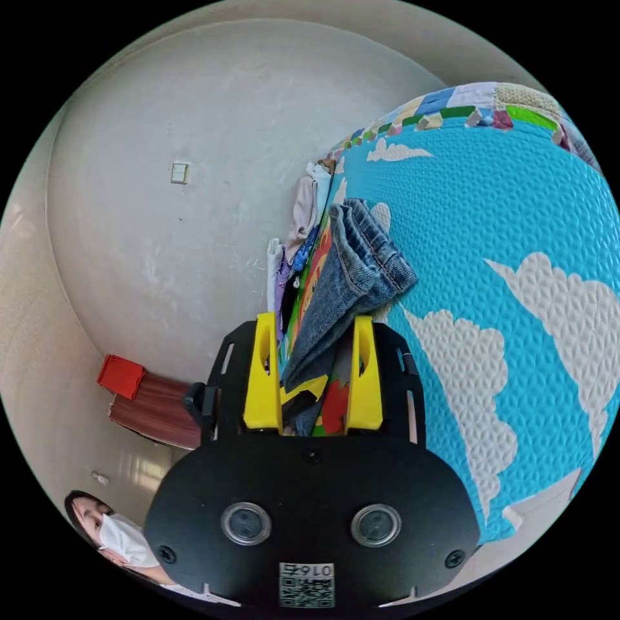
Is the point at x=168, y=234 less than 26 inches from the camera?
No
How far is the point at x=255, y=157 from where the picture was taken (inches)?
It's 27.0 inches away.
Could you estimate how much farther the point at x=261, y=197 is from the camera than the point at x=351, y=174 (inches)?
The point at x=261, y=197 sits 19.5 inches further back.
